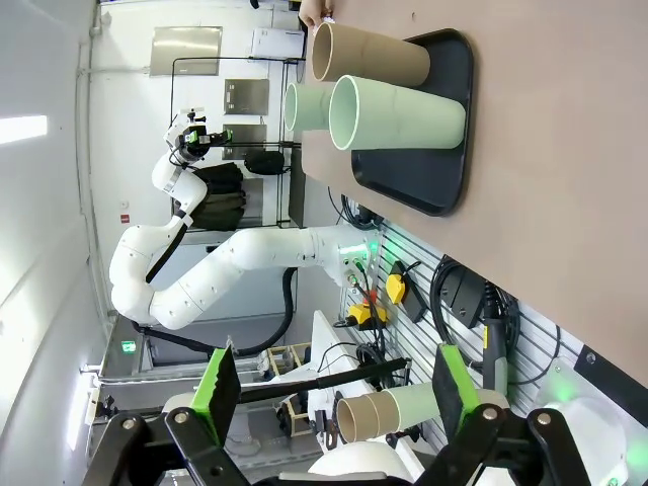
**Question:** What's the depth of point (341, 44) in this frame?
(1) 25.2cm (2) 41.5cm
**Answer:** 2

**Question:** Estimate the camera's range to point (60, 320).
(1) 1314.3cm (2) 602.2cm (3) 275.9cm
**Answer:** 3

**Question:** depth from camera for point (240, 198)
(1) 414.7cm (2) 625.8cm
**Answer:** 1

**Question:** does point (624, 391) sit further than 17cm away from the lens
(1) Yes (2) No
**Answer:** 1

